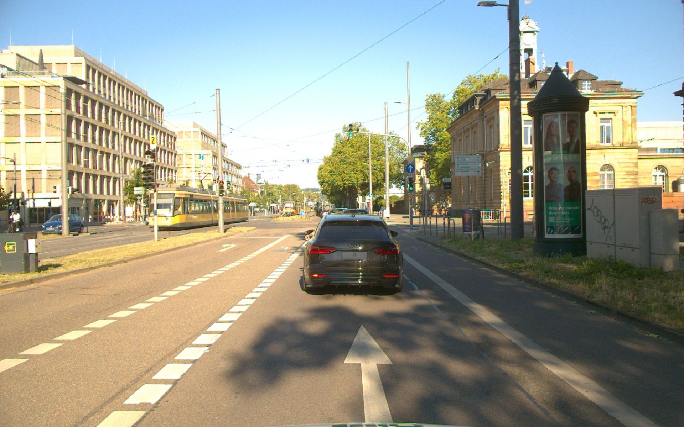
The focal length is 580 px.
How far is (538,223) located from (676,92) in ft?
36.0

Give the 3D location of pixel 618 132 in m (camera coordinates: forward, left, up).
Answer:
(50.36, -23.74, 6.48)

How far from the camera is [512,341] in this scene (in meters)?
6.83

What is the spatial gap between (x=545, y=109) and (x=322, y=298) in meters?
9.86

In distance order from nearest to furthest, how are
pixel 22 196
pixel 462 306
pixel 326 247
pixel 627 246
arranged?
pixel 462 306 → pixel 326 247 → pixel 627 246 → pixel 22 196

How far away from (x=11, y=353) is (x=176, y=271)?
304 inches

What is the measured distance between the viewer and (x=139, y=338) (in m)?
6.75

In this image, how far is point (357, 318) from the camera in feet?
26.8

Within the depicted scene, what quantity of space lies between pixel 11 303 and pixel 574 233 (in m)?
13.5

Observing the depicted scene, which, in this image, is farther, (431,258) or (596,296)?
(431,258)

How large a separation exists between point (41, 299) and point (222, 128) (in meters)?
27.5

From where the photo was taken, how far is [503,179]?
47990 mm

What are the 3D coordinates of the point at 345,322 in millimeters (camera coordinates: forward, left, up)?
(7815, 25, -1456)

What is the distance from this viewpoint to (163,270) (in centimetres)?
1417

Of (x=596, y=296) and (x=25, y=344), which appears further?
(x=596, y=296)

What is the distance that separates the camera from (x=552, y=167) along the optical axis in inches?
643

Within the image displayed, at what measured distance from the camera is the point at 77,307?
29.1 ft

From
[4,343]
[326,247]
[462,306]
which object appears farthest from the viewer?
[326,247]

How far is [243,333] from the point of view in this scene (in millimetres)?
7063

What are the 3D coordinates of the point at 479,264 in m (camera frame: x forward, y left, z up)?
(15.54, -3.56, -1.42)

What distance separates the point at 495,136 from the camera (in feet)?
169

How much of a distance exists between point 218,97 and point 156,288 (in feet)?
88.1

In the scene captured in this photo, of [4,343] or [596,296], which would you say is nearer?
[4,343]
